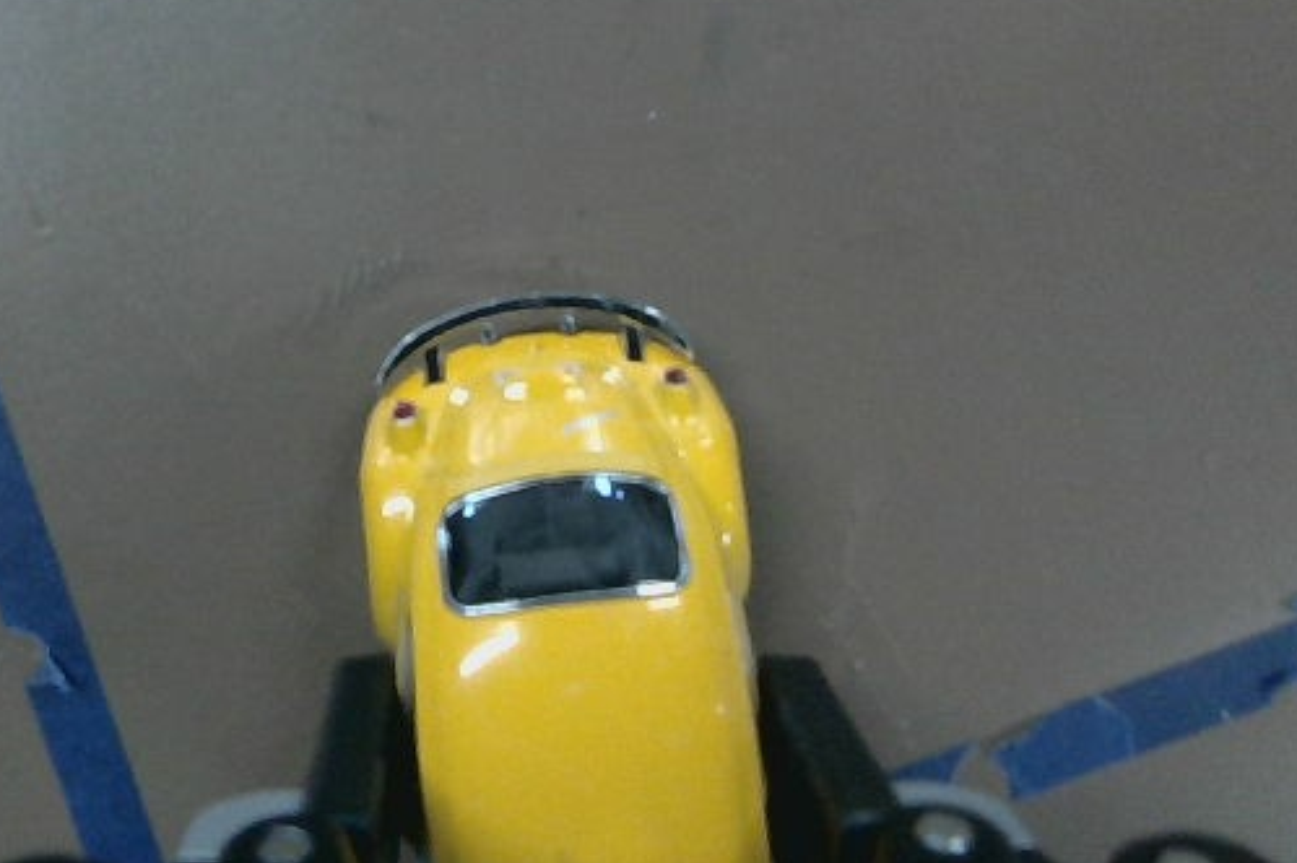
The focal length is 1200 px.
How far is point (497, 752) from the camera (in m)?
0.123
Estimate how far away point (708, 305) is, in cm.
16.8
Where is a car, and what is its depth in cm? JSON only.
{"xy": [560, 560], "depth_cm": 13.1}
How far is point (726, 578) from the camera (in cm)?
13.4
